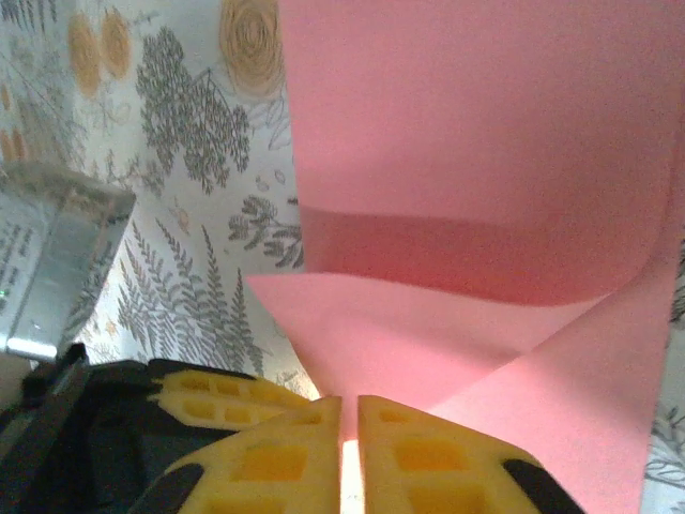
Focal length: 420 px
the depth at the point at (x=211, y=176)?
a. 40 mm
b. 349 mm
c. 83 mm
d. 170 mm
d.
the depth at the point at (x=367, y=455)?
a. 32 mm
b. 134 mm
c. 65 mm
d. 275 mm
c.
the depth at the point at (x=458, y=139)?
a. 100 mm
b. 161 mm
a.
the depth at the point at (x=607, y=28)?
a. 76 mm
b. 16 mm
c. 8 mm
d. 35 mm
a.
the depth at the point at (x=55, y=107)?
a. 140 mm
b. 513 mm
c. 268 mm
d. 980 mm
c.
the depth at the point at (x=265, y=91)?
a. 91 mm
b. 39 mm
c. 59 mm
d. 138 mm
d.
